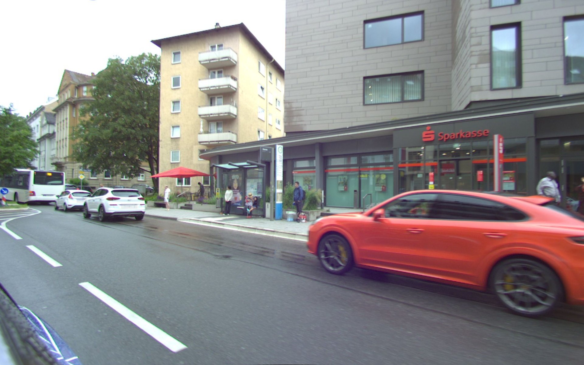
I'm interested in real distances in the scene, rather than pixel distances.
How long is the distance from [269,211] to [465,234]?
11030 mm

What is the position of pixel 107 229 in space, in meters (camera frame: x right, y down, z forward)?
(-6.76, 1.75, 11.38)

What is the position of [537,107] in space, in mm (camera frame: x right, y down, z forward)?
(9010, -2587, 10919)

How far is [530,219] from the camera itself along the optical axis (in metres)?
3.96

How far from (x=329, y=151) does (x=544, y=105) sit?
982 cm

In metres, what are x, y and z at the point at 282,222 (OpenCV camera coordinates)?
(-0.20, 1.75, 13.34)

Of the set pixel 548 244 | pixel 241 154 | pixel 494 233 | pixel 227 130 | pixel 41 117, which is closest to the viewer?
pixel 548 244

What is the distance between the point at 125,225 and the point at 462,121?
15.1 m

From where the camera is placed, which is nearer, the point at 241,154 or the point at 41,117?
the point at 241,154

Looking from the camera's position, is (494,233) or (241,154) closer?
(494,233)

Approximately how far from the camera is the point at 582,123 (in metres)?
10.9

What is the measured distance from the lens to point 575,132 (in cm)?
1101

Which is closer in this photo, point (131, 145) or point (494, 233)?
point (494, 233)

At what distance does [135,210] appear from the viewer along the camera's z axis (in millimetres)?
14032

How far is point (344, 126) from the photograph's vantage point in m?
19.3

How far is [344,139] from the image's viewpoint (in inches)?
673

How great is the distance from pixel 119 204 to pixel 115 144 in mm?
24364

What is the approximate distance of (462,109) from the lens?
43.8 ft

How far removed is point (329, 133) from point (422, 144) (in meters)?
5.03

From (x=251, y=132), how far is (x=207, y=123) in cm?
488

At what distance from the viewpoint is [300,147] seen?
1956cm

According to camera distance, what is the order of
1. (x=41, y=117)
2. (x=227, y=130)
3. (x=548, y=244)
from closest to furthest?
(x=548, y=244) → (x=227, y=130) → (x=41, y=117)

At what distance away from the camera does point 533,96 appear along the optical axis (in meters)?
12.6
